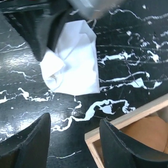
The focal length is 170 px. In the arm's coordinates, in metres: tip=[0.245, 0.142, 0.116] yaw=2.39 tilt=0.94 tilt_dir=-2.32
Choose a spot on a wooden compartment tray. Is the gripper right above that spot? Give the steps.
Wooden compartment tray: at (128, 118)
Spot straight below the gripper: (74, 118)
Offset right in the picture: about 0.068 m
Offset up in the picture: about 0.002 m
Picture right, in the arm's axes = (cos(yaw), sin(yaw)) = (cos(2.39), sin(2.39)) = (-0.731, 0.683)
Picture up, in the arm's axes = (-sin(yaw), cos(yaw)) = (-0.683, -0.731)
Move = offset right * picture right + offset up * picture up = 0.068 * (-0.731, 0.683) + 0.002 * (-0.683, -0.731) = (-0.051, 0.045) m
New position = tip + move = (0.245, 0.142) + (-0.051, 0.045) = (0.194, 0.187) m
Distance to move = sqrt((-0.051)^2 + 0.045^2) = 0.068 m
Lined up (within 0.02 m)? 0.068 >= 0.02, so no
